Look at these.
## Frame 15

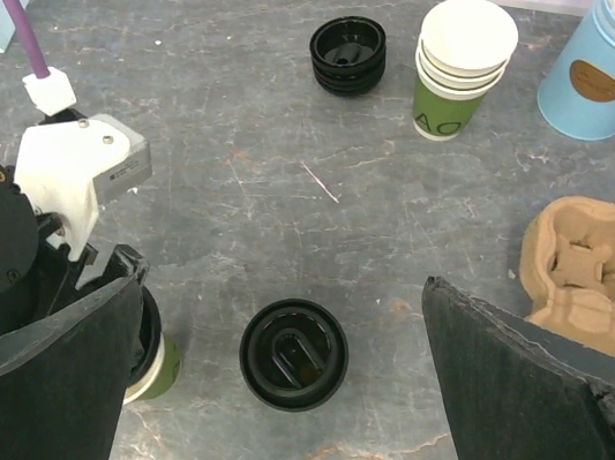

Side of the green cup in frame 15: right.
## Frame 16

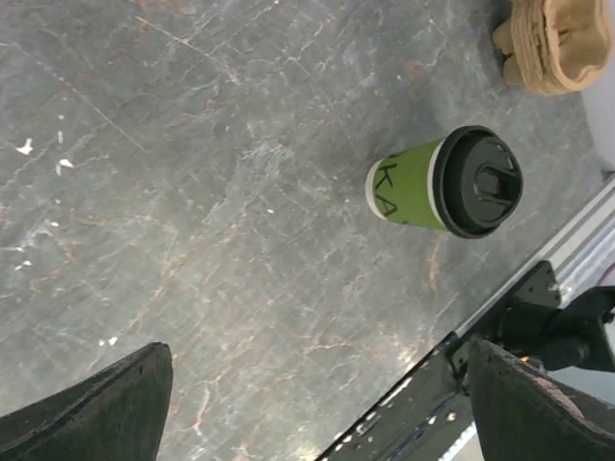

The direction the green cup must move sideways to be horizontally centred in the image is left.
